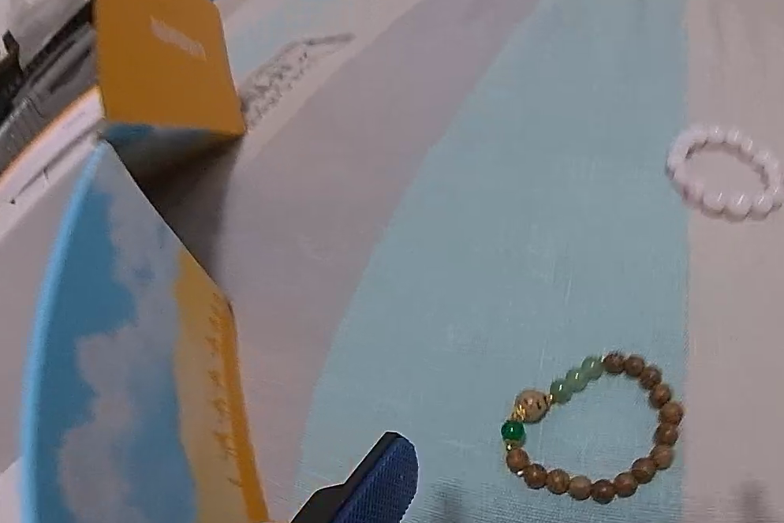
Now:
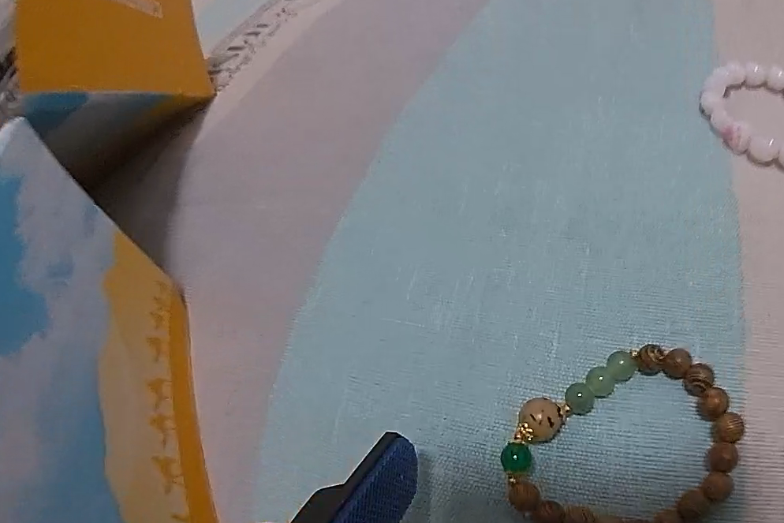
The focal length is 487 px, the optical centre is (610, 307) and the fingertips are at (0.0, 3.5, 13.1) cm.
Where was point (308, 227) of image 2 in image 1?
[342, 260]
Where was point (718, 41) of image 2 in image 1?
[688, 104]
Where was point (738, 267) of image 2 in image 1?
[686, 298]
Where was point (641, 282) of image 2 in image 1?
[612, 306]
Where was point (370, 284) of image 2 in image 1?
[396, 309]
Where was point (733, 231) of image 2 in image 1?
[686, 269]
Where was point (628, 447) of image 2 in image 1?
[596, 428]
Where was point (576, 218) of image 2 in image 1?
[562, 255]
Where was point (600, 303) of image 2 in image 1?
[578, 322]
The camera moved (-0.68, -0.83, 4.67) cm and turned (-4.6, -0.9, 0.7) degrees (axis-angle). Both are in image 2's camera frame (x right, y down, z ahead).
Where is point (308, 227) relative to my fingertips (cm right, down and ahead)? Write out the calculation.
Match in image 1: (342, 260)
Lens distortion: too large to triangulate
Depth ≈ 16.8 cm
Right of the camera ≈ -12.3 cm
Down from the camera ≈ -3.2 cm
Offset = (right, down, depth) - fingertips = (-12.3, -3.2, 16.8) - (0.0, 3.5, 13.1) = (-12.3, -6.7, 3.7) cm
Would the fingertips close on that exact spot? no
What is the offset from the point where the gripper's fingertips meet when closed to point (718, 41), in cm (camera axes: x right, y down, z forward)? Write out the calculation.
Match in image 1: (688, 104)
Lens distortion: too large to triangulate
Depth ≈ 23.7 cm
Right of the camera ≈ 6.1 cm
Down from the camera ≈ -14.8 cm
Offset = (right, down, depth) - fingertips = (6.1, -14.8, 23.7) - (0.0, 3.5, 13.1) = (6.1, -18.3, 10.6) cm
Would the fingertips close on that exact spot? no
